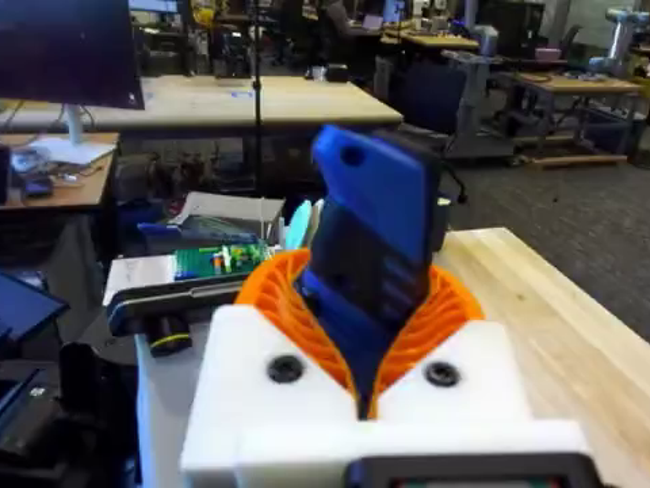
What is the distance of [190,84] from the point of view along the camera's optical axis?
272.3 cm

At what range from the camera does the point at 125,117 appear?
208.4cm

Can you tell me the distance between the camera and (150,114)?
7.045ft

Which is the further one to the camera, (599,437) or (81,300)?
(81,300)

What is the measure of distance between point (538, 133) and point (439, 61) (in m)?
1.18

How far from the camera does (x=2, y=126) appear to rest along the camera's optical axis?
1.86m

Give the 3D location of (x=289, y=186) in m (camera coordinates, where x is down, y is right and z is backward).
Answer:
(-0.348, -0.213, -2.999)

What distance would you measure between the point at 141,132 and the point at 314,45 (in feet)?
11.68

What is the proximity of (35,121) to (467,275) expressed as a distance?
1758 mm

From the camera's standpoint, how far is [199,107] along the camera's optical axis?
2.32m

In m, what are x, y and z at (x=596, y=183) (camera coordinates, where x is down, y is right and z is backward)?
(-0.520, 2.341, -4.122)

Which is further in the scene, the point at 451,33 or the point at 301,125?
the point at 451,33

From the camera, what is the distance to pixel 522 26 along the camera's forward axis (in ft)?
14.61

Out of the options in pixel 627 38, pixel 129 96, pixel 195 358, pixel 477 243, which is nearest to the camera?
pixel 195 358

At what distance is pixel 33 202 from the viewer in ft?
4.12

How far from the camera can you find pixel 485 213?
347.9 cm

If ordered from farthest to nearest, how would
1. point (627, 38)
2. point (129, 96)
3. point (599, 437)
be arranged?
point (627, 38)
point (129, 96)
point (599, 437)

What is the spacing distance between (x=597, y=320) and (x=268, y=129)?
6.183 ft

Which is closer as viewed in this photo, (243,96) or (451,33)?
(243,96)

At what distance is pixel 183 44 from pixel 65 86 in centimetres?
220.8

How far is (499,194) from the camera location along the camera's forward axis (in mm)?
3804

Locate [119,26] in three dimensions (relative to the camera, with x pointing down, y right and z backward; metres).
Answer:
(-0.579, -0.543, -1.344)

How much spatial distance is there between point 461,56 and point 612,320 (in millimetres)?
3931
